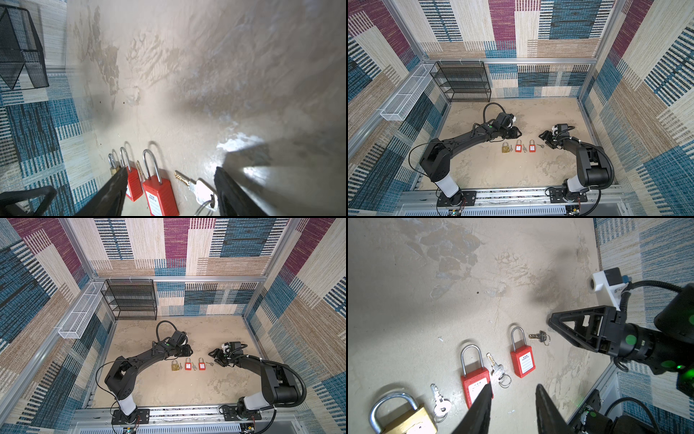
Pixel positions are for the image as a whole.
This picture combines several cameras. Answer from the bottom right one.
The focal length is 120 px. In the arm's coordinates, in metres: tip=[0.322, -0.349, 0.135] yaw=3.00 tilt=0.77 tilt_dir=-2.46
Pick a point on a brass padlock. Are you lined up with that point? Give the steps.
Brass padlock: pixel (409, 420)
Spot straight below the gripper: (471, 361)
Error right in the image ~ -0.071 m
Error up in the image ~ -0.052 m
Image right, in the arm's axes = (cos(yaw), sin(yaw)) = (cos(3.00), sin(3.00)) = (-0.990, 0.141)
Image up, in the arm's axes = (-sin(yaw), cos(yaw)) = (-0.141, -0.990)
Move = error right * image right + error up * image up = -0.071 * (-0.990, 0.141) + (-0.052) * (-0.141, -0.990) = (0.078, 0.041) m
Target = tip + move = (0.322, -0.349) + (0.078, 0.041) = (0.400, -0.308) m
Distance to move = sqrt(0.078**2 + 0.041**2) = 0.088 m
Lined up (within 0.02 m)? 0.088 >= 0.02, so no
